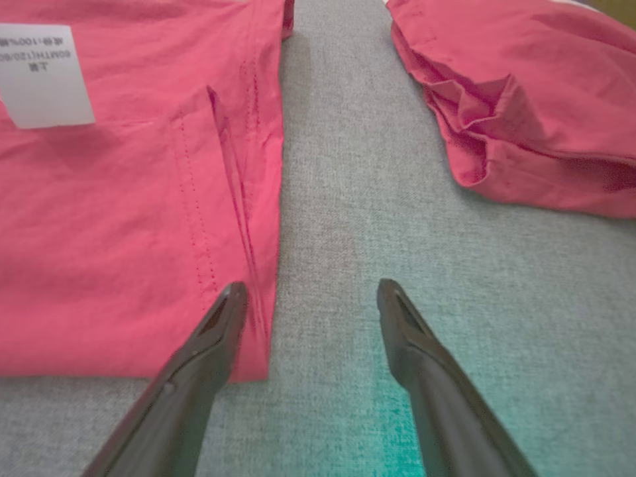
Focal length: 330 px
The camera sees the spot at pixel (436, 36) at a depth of 0.188 m.
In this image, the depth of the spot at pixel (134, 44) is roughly 0.174 m.
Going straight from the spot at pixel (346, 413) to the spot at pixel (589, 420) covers 0.083 m.
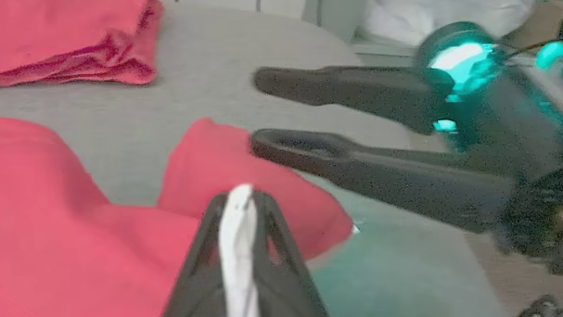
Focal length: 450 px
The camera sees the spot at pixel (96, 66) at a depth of 0.310 m.
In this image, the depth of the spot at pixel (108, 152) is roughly 0.271 m.
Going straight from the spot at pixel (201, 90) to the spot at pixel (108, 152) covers 0.100 m.
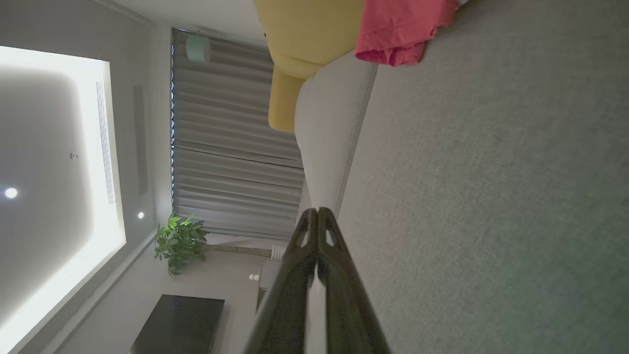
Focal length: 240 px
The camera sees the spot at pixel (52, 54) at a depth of 1.733 m.
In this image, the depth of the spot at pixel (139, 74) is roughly 2.859 m.
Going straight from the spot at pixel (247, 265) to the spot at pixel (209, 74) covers 2.669 m.
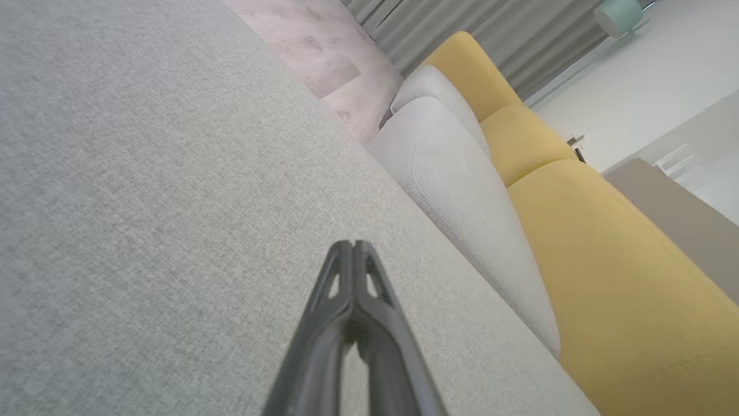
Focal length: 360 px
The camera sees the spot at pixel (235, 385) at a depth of 0.146 m.
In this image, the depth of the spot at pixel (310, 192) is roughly 0.266 m.
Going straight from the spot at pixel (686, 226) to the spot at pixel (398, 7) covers 2.851 m.
